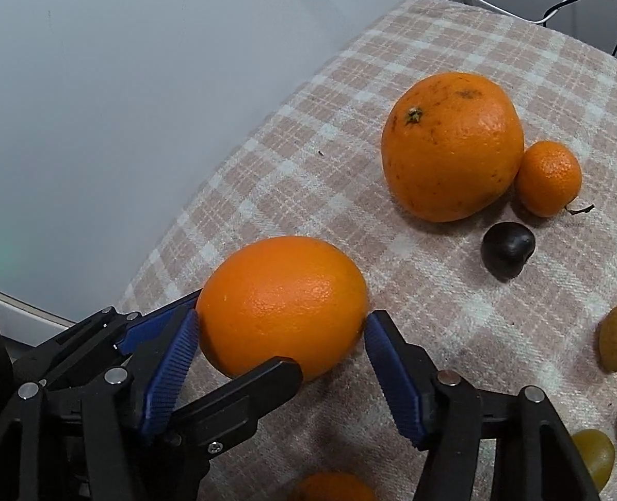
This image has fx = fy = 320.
(1) Between the small mandarin at (548,178) and pixel (155,377), which is nearer the lens? Use a full sentence.
Solution: Of the two, pixel (155,377) and the small mandarin at (548,178), the one nearest the camera is pixel (155,377).
(2) Report the depth value at the large orange at (282,304). Give it in mm. Use a full sentence.
Solution: From the look of it, the large orange at (282,304) is 104 millimetres from the camera.
(3) Let me know the depth of the pink checked cloth at (466,328). Give it in mm. Use a full sentence.
Solution: The scene depth at the pink checked cloth at (466,328) is 122 millimetres.
(4) Compare pixel (50,242) with pixel (527,291): which one is closer to the camera? Use a full sentence.
Solution: Between pixel (50,242) and pixel (527,291), the one that comes first in depth is pixel (527,291).
(5) Distance between the small mandarin at (548,178) and the large orange at (282,304) please
Give it in mm. Use a full sentence.
Solution: The small mandarin at (548,178) and the large orange at (282,304) are 121 millimetres apart.
